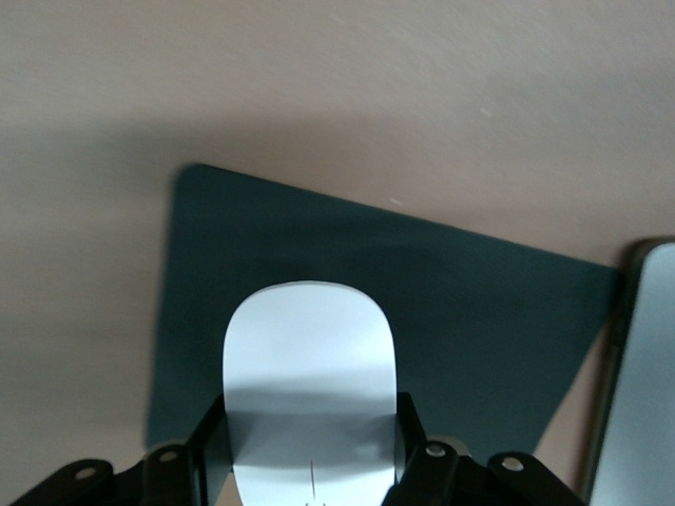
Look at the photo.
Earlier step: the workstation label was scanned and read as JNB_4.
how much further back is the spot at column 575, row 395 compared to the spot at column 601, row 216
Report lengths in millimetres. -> 31 millimeters farther.
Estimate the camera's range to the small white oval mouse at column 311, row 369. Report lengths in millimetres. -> It's 135 millimeters away.
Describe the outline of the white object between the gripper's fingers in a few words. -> A rounded, elongated oval
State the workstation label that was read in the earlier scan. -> JNB_4
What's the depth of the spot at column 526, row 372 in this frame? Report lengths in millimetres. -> Maybe 203 millimeters.
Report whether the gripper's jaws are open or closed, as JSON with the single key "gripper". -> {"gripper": "open"}
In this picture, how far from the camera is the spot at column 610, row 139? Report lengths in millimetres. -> I'd say 167 millimeters.
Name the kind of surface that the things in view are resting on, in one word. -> Tabletop
